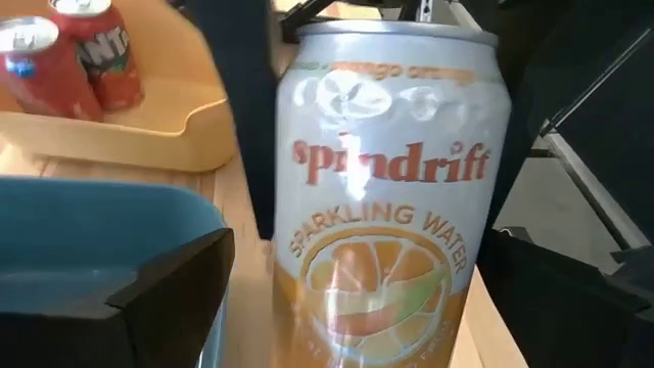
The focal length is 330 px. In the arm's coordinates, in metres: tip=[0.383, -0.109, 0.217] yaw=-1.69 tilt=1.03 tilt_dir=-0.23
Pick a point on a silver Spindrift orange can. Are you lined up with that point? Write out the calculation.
Silver Spindrift orange can: pixel (383, 215)
Where the gripper would land if lowered straight down: (359, 244)
Error right in the image ≈ -0.005 m, after correcting for the viewing angle (in raw pixels, the point is right of the landing spot)
Error up in the image ≈ -0.013 m, after correcting for the viewing angle (in raw pixels, the point is above the landing spot)
Image right, in the arm's axes = (cos(yaw), sin(yaw)) = (cos(-1.69), sin(-1.69)) = (-0.119, -0.993)
Image up, in the arm's axes = (-sin(yaw), cos(yaw)) = (0.993, -0.119)
Move = error right × image right + error up × image up = -0.005 × (-0.119, -0.993) + (-0.013) × (0.993, -0.119) = (-0.012, 0.007) m
Goal = tip + move = (0.383, -0.109) + (-0.012, 0.007) = (0.371, -0.102) m
Distance to move = √((-0.012)² + 0.007²) = 0.014 m
Lined up (within 0.02 m)? 0.014 < 0.02, so yes
